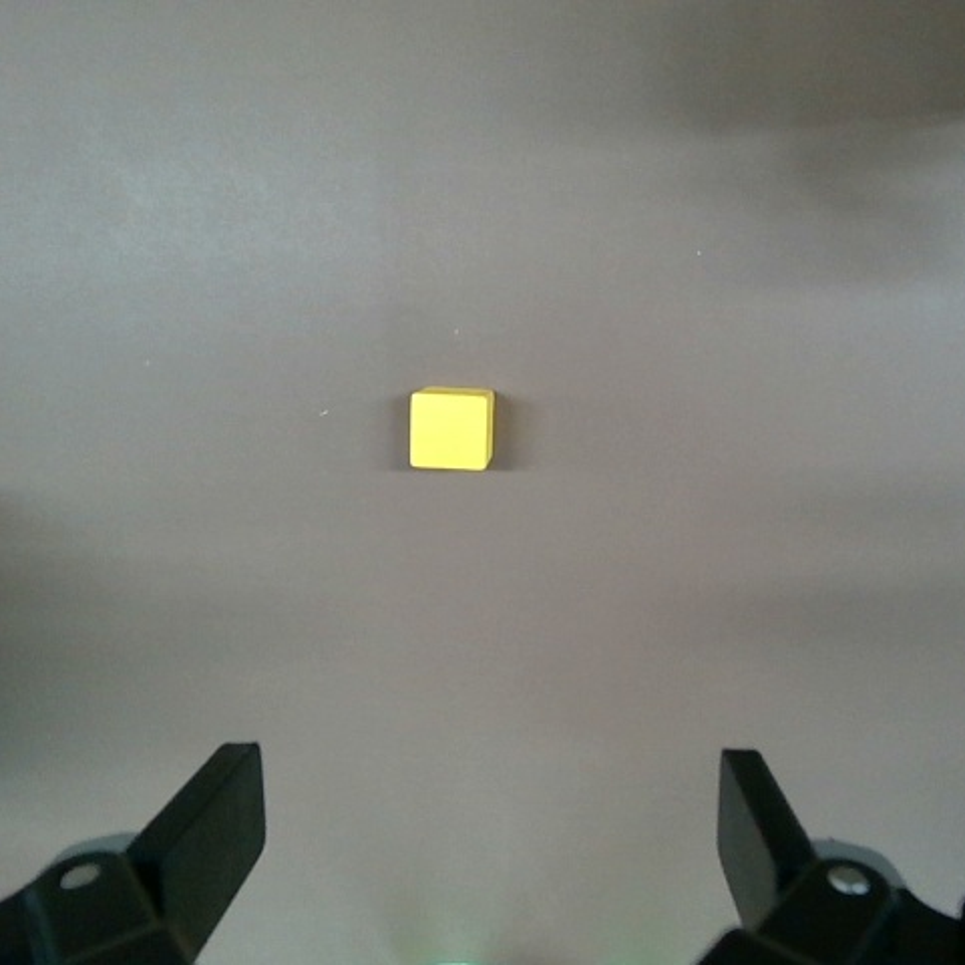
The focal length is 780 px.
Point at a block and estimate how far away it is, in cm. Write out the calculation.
Location: (451, 427)
Endpoints: (409, 429), (495, 429)
Size in pixels = 495 - 409 = 86 px
Actual size ≈ 5.7 cm
Depth = focal length · actual size / size in pixels = 780 · 5.7 / 86 = 51.7 cm
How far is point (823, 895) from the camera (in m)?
0.10
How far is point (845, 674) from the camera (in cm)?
59.3
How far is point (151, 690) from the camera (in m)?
0.61
